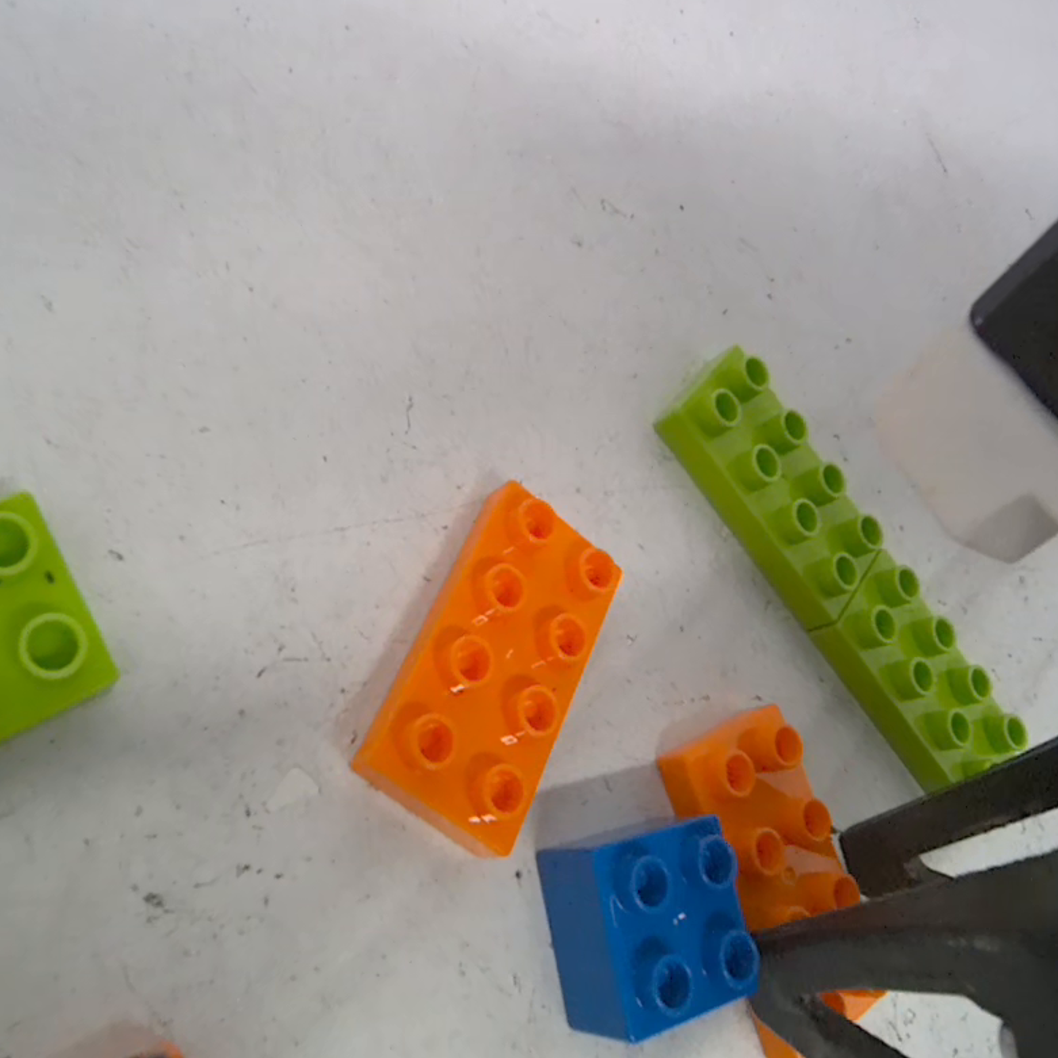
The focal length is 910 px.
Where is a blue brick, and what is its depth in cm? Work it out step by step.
Location: (653, 946)
Endpoints: (554, 952), (740, 912)
Span in the image = √((740 - 554)² + (952 - 912)²) = 190 px
True span ≈ 3.6 cm
Distance = focal length · true span / span in the image = 910 · 3.6 / 190 = 17.2 cm
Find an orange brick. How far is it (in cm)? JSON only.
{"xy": [454, 753], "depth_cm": 15.9}
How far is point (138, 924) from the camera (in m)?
0.14
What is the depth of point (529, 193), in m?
0.22
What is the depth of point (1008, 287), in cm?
11.9
